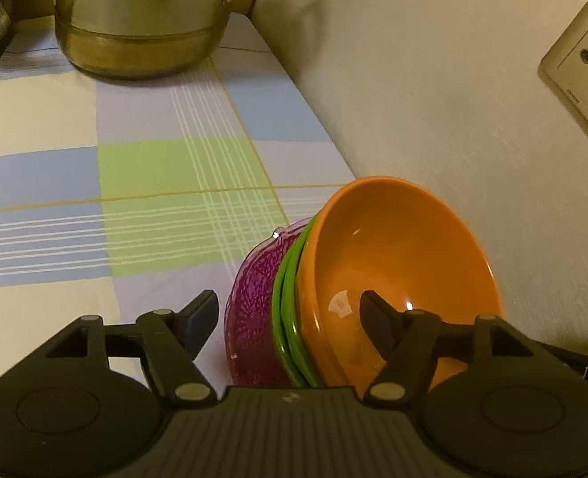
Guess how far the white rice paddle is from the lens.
Not in the image
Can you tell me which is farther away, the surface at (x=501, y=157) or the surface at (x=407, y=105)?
The surface at (x=407, y=105)
